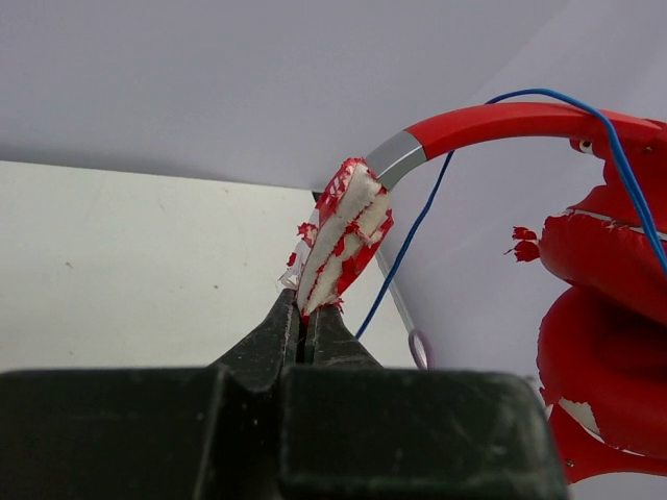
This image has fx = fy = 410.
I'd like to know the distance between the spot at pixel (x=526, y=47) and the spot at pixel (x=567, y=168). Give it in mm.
Approx. 234 millimeters.

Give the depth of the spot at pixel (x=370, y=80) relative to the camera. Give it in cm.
Approx. 68.1 centimeters.

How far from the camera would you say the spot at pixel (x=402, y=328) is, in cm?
Approx. 85.7 centimeters.

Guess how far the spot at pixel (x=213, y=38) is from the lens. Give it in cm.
Approx. 52.3 centimeters.

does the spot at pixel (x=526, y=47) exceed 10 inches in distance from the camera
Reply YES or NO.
YES.

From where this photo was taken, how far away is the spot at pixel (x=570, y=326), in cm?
Approx. 16.5 centimeters.

